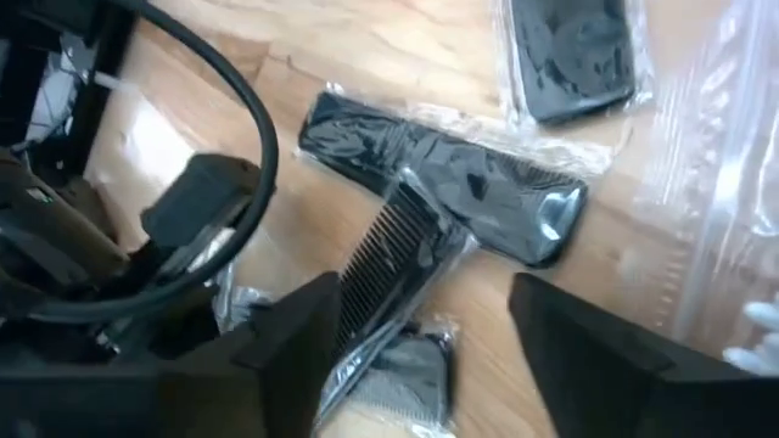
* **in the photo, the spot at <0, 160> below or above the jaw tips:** above
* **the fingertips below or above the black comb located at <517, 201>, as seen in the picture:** below
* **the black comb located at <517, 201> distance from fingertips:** 3.4 cm
